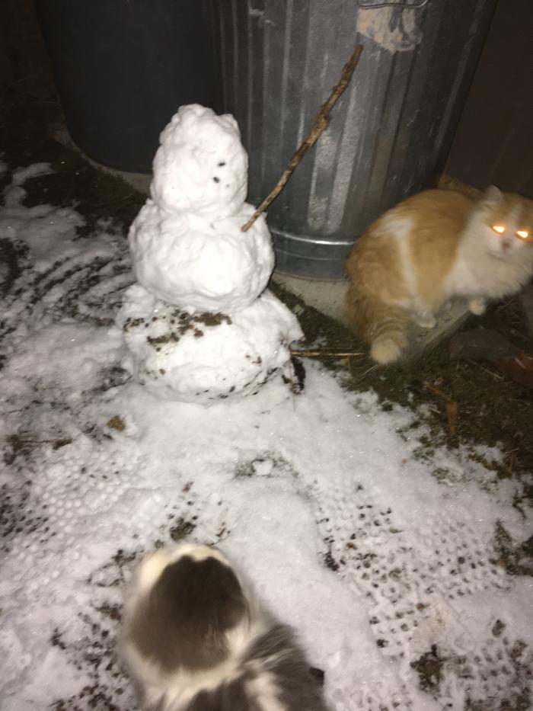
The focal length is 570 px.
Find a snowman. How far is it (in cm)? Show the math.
Location: (202, 273)
Opposite edges: (193, 104), (211, 401)
Size in the image = sqrt((211 - 193)^2 + (401 - 104)^2) = 298 px
True size ≈ 57.0 cm
Depth = focal length * true size / size in the image = 570 * 57.0 / 298 = 109.0 cm
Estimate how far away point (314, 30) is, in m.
1.053
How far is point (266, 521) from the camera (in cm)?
115.4
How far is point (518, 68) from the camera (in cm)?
136.1
